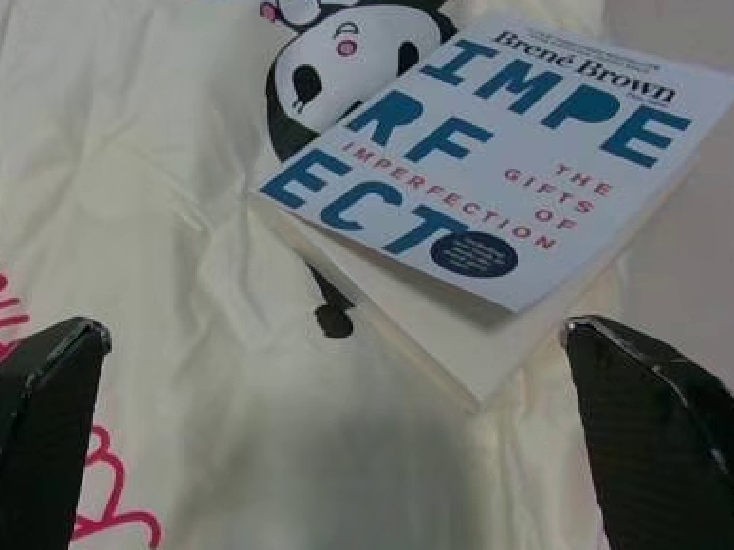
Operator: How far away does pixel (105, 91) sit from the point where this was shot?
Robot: 0.357 m
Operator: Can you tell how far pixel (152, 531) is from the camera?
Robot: 0.277 m
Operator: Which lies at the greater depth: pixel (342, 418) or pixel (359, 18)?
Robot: Pixel (359, 18)
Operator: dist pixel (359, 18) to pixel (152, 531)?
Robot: 0.273 m
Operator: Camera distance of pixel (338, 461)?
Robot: 0.301 m
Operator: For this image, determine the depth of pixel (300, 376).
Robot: 0.316 m
